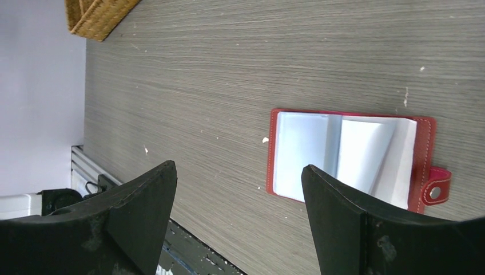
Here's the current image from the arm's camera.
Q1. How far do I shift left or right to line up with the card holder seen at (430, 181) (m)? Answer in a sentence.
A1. The side offset from the fingertips to the card holder seen at (430, 181) works out to 0.138 metres right.

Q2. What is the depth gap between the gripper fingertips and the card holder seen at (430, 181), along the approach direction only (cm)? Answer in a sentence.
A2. In the pointing direction, the distance still to close between the jaws and the card holder seen at (430, 181) is 0.7 centimetres.

